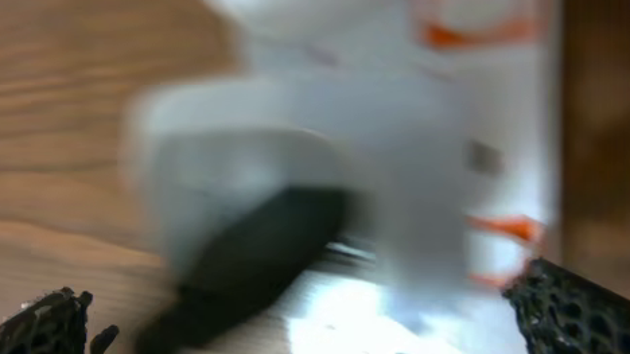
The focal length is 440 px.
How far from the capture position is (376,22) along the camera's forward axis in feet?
0.284

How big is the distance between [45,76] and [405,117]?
6.34 inches

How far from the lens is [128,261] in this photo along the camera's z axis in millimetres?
186

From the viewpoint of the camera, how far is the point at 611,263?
115mm

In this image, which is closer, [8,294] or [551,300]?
[551,300]

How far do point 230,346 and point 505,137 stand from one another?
139 millimetres

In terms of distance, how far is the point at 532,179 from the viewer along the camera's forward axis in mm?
93

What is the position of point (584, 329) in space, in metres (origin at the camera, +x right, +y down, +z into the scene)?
(0.044, 0.025, 0.075)

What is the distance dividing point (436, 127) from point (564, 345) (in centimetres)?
4.1

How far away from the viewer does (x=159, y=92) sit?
0.487 ft

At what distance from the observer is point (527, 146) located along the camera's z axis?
9.0 centimetres

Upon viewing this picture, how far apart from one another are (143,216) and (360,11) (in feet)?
0.415

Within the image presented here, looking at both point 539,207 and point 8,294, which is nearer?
point 539,207

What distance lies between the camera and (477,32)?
3.30 inches

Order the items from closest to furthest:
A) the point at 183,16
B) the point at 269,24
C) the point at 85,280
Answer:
the point at 269,24 < the point at 183,16 < the point at 85,280

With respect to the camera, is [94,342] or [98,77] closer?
[98,77]

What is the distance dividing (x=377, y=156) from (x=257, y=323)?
12.5 cm

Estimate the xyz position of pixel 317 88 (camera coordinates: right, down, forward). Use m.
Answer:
(0.000, -0.015, 0.071)

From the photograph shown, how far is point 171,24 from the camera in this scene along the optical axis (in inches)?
5.39

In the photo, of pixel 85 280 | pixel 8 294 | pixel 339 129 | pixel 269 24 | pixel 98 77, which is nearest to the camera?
pixel 339 129

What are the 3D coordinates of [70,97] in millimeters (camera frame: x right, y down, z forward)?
(-97, -31, 165)

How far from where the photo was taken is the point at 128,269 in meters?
0.188

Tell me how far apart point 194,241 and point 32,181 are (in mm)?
150
